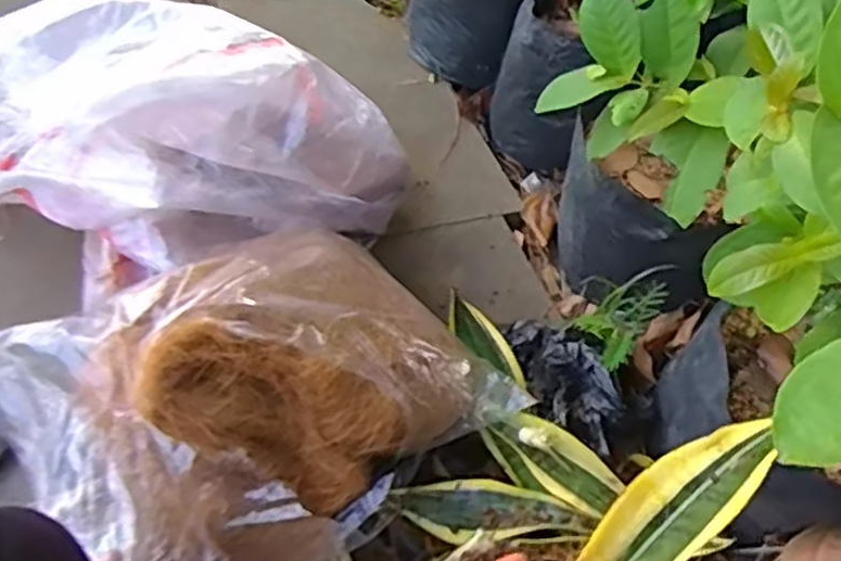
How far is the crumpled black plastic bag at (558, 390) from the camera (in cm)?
75.8
